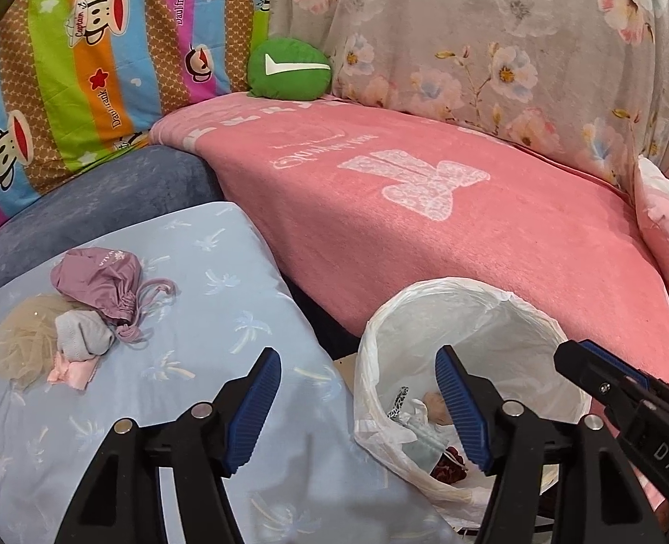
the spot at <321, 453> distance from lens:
194 mm
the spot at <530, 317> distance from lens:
288 mm
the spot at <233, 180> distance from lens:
595 mm
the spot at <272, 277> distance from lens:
343 mm
